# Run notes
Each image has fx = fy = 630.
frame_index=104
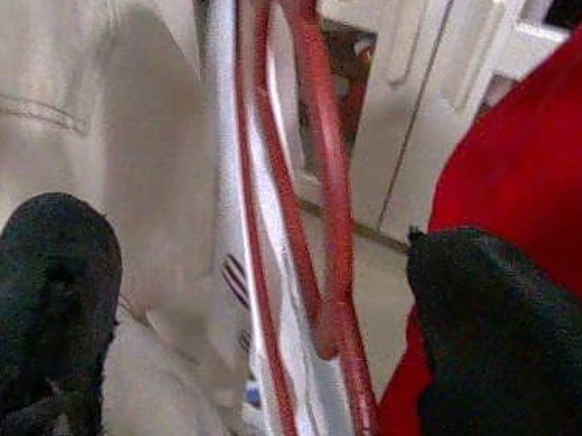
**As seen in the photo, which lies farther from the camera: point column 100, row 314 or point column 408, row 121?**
Point column 408, row 121 is deeper.

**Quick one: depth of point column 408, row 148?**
The camera is 81.0 centimeters from point column 408, row 148.

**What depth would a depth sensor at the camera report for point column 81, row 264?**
The camera is 8.1 centimeters from point column 81, row 264.

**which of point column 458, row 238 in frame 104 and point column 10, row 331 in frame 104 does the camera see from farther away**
It's point column 458, row 238 in frame 104.

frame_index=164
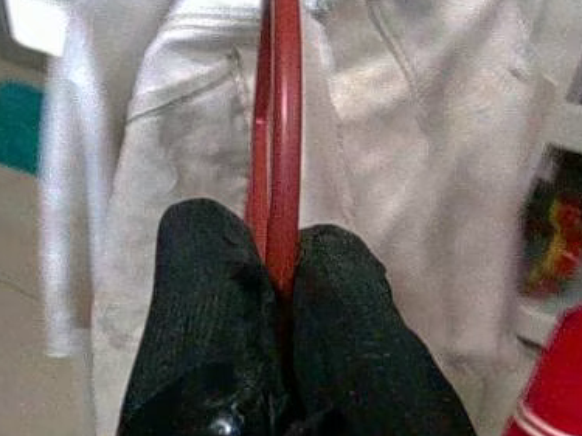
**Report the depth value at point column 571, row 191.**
It's 95.9 centimeters away.

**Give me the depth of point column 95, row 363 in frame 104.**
Close to 7.8 centimeters.

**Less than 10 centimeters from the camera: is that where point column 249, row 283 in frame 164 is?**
Yes.

